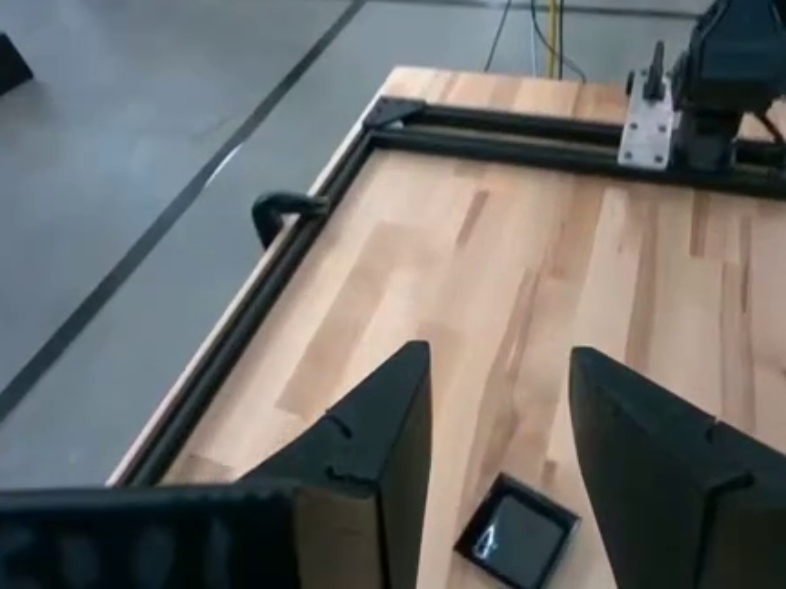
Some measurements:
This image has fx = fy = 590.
> left or right of the gripper, the square black plate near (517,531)?
Right.
> How far above or below the gripper's pointing line is the square black plate in the wrist camera image?
Down by 243 mm.
> remaining fingertip advance to the square black plate?
Around 210 mm.
